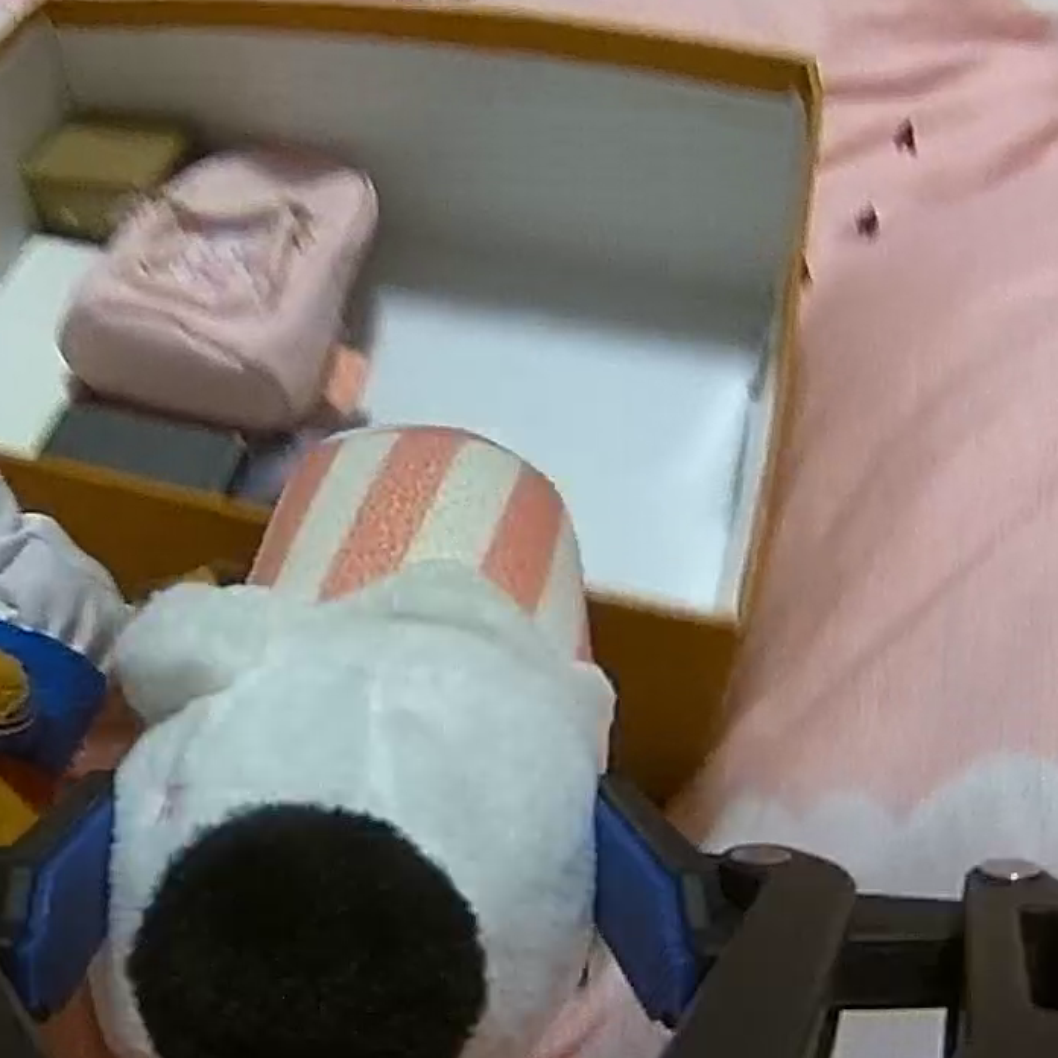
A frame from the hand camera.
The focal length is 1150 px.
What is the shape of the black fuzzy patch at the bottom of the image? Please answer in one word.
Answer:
Round
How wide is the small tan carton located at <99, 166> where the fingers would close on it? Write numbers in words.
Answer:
fifty-seven millimetres
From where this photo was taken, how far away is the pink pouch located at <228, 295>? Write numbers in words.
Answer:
three hundred seventy-three millimetres
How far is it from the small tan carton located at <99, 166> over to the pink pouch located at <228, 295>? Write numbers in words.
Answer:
one hundred two millimetres
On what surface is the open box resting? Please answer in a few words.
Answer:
A pink fabric with white areas
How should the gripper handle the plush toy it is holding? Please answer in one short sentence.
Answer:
It should hold the toy gently but securely, as it is soft and can be squashed.
